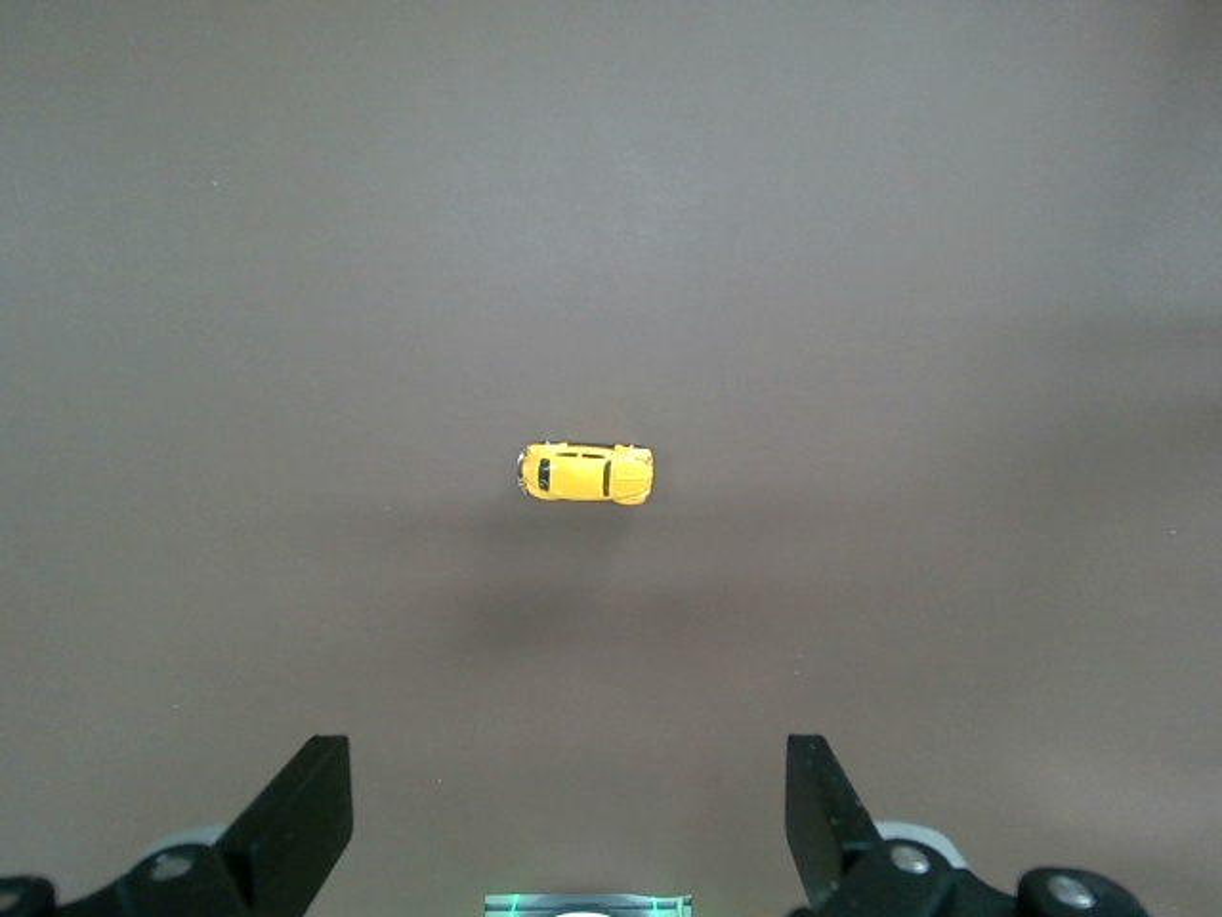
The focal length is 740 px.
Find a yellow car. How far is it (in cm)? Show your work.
Position in the image: (554, 469)
Edges: (517, 471), (651, 475)
Span in the image = sqrt((651 - 517)^2 + (475 - 471)^2) = 134 px
Physical span: about 10.8 cm
Depth = focal length * physical span / span in the image = 740 * 10.8 / 134 = 59.6 cm
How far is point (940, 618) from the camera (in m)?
0.647
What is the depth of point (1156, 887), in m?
0.702
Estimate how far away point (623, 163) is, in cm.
57.0
